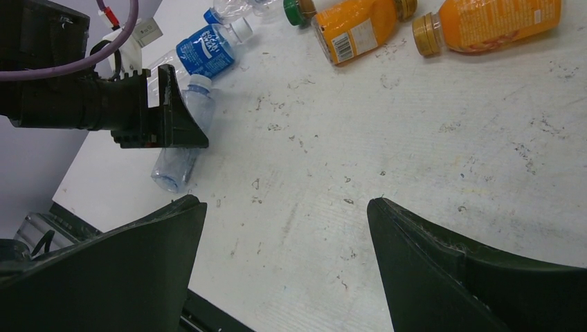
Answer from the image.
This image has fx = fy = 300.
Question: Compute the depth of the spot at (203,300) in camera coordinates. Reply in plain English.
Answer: In camera coordinates, the spot at (203,300) has a depth of 13.7 inches.

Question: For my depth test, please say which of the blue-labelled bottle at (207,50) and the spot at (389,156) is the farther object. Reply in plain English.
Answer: When the blue-labelled bottle at (207,50) and the spot at (389,156) are compared by camera distance, the farther is the blue-labelled bottle at (207,50).

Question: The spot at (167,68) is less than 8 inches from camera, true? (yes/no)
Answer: no

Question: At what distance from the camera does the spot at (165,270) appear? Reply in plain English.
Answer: The spot at (165,270) has a depth from the camera of 4.1 inches.

